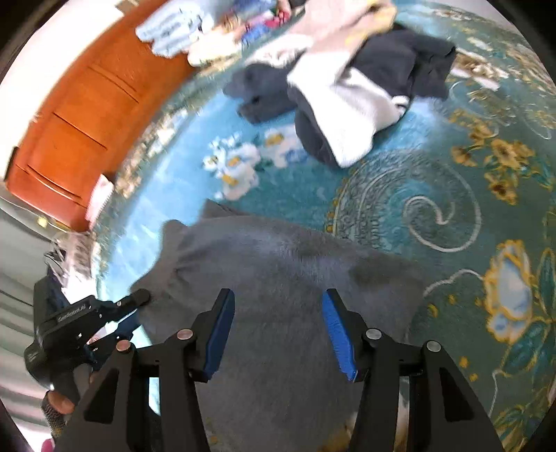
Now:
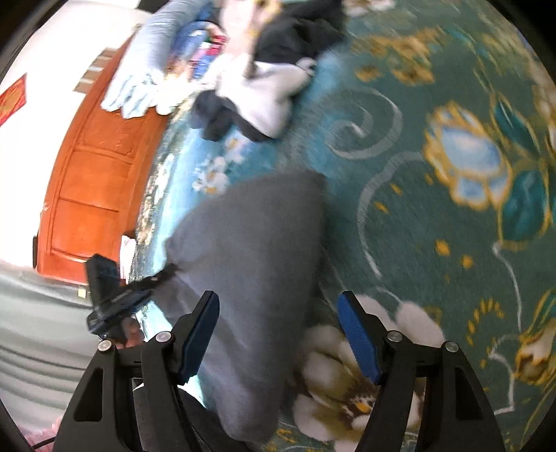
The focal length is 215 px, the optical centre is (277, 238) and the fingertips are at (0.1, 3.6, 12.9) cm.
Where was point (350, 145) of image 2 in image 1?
[427, 230]
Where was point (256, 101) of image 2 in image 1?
[340, 115]
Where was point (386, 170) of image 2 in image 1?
[451, 280]
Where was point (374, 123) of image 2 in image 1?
[456, 221]
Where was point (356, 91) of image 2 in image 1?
[447, 171]
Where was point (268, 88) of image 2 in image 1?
[358, 108]
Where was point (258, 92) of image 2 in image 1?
[345, 106]
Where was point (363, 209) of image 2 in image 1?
[418, 304]
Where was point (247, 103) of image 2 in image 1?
[328, 111]
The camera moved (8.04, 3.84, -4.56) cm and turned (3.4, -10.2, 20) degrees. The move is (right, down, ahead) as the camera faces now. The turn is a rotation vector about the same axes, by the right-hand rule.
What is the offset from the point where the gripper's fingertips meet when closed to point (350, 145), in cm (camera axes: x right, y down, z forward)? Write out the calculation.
In image 1: (427, 230)
Lens distortion: too large to triangulate
Estimated depth ≈ 17.8 cm
Right of the camera ≈ 6.8 cm
Down from the camera ≈ -8.6 cm
From the fingertips = (right, down, depth) − fingertips = (6.8, -8.6, 17.8) − (0.1, 3.6, 12.9) = (6.7, -12.2, 4.9) cm
Between the fingers? no
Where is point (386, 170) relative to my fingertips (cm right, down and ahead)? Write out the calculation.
In image 1: (451, 280)
Lens distortion: too large to triangulate
Estimated depth ≈ 14.9 cm
Right of the camera ≈ 8.8 cm
Down from the camera ≈ -5.4 cm
From the fingertips = (right, down, depth) − fingertips = (8.8, -5.4, 14.9) − (0.1, 3.6, 12.9) = (8.7, -9.0, 2.0) cm
Between the fingers? no
